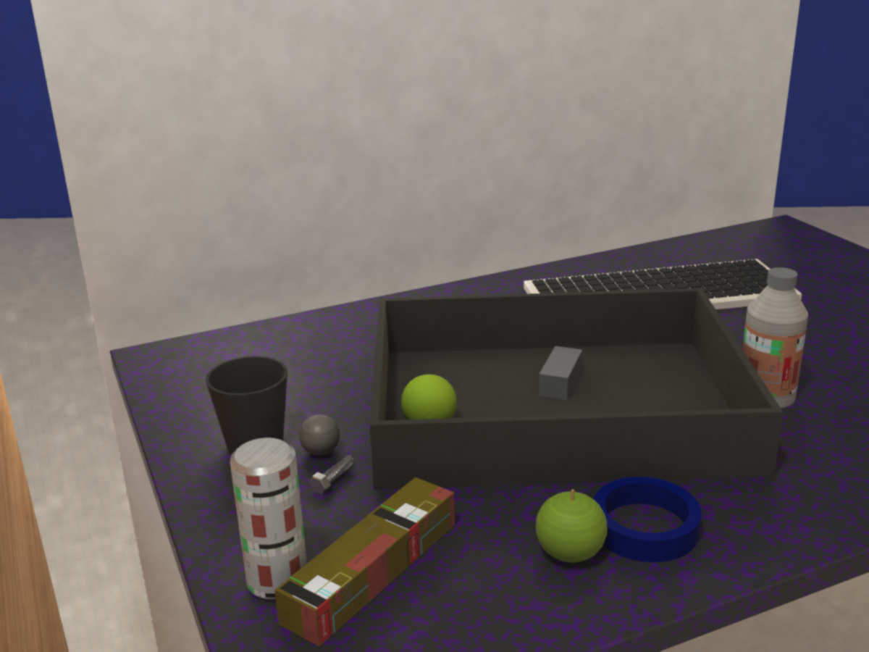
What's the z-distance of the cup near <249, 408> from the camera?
The cup near <249, 408> has a depth from the camera of 39.4 inches.
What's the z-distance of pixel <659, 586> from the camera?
Pixel <659, 586> has a depth from the camera of 33.4 inches.
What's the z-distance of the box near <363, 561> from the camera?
The box near <363, 561> has a depth from the camera of 32.6 inches.
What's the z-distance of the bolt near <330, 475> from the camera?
The bolt near <330, 475> has a depth from the camera of 38.9 inches.
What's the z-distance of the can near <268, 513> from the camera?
The can near <268, 513> has a depth from the camera of 31.5 inches.
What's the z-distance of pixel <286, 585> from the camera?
Pixel <286, 585> has a depth from the camera of 31.6 inches.
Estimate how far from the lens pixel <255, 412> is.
The depth of pixel <255, 412> is 39.5 inches.
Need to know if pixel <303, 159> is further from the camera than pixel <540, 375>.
Yes
